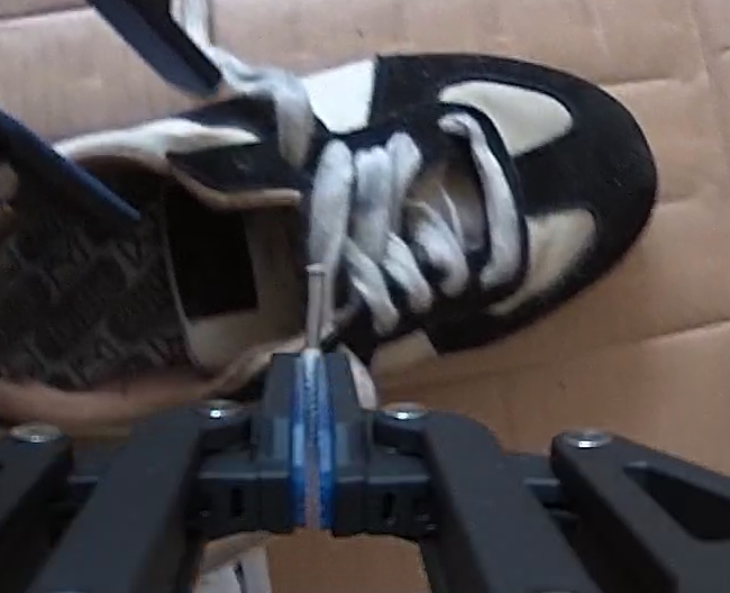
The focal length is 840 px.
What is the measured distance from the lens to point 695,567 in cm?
6.4

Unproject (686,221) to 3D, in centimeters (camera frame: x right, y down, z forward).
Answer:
(13.1, -2.7, 32.3)

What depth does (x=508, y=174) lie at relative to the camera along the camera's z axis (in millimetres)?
253

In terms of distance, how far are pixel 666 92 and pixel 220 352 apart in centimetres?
20.9

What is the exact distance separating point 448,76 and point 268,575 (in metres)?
0.191

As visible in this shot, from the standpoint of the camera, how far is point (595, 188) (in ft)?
0.879

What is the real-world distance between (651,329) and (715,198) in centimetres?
6.1

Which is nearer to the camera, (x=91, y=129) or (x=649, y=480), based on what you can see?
(x=649, y=480)

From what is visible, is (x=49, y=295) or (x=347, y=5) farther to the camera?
(x=347, y=5)

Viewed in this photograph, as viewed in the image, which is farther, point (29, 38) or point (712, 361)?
point (712, 361)

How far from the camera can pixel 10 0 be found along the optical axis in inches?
11.32

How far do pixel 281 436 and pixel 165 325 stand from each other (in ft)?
0.533

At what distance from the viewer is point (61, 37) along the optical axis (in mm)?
291

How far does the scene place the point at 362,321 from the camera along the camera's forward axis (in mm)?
220

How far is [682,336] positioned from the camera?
12.75 inches

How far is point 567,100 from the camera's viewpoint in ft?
0.885

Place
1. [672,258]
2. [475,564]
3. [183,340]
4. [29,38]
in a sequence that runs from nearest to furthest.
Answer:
[475,564]
[183,340]
[29,38]
[672,258]

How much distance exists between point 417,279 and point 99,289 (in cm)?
10.7

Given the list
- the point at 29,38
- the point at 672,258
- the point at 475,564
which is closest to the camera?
the point at 475,564

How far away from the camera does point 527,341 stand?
315mm

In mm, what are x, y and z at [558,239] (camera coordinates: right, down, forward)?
(62, -17, 264)

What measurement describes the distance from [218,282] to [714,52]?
0.229 meters

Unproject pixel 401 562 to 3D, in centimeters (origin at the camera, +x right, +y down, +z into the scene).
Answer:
(1.5, 10.2, 31.0)
